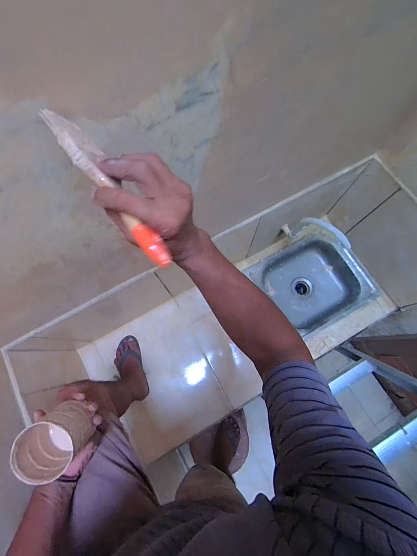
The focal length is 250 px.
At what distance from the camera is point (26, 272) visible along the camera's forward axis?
0.501m

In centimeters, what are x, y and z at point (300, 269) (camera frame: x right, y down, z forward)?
(47.5, -4.4, 129.8)

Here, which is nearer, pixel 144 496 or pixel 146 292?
pixel 144 496

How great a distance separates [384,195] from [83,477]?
121.9 cm

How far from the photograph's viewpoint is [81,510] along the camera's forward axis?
450 millimetres

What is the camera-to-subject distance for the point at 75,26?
0.238 metres

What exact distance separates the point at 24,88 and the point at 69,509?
632 millimetres

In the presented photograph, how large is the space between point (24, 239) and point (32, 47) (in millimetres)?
278

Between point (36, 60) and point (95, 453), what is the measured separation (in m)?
0.626

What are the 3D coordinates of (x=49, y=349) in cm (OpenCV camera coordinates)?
(-55.6, 25.1, 87.5)

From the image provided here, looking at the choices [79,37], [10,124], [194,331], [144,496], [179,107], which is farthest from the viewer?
[194,331]

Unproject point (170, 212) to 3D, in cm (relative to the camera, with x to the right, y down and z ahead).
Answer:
(-3.7, -6.5, 24.8)

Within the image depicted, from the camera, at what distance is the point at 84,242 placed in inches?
19.92

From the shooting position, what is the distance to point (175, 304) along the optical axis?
3.756 ft

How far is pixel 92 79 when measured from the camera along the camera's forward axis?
0.275 metres

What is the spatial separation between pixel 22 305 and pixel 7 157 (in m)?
0.409

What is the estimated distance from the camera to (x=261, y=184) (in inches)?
26.71

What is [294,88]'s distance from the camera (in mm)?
433

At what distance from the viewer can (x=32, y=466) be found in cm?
39.2

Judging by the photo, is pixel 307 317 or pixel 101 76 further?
pixel 307 317

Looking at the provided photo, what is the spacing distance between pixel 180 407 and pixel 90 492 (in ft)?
1.982

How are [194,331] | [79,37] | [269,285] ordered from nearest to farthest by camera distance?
[79,37], [194,331], [269,285]

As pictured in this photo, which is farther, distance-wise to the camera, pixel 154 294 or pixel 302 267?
pixel 302 267
